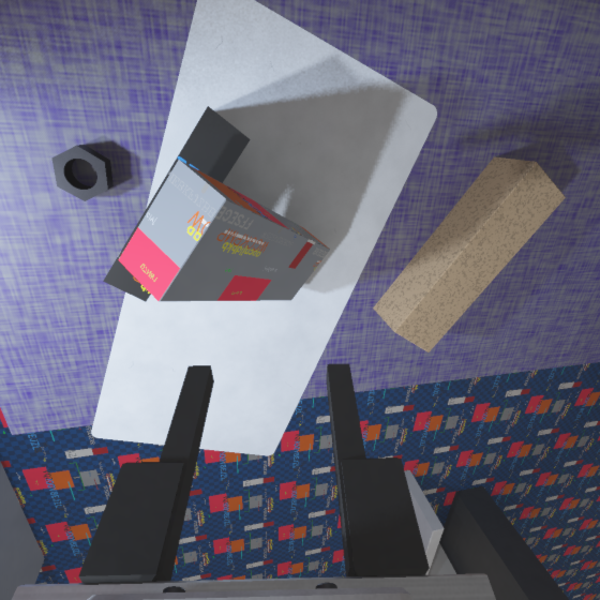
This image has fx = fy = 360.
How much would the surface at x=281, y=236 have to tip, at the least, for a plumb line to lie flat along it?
Approximately 42 deg.

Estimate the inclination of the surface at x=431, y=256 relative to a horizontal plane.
Approximately 90 deg.

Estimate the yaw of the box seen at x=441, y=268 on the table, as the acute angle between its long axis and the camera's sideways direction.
Approximately 54 deg.

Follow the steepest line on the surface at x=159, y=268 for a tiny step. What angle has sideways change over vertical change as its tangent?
Approximately 48 deg.

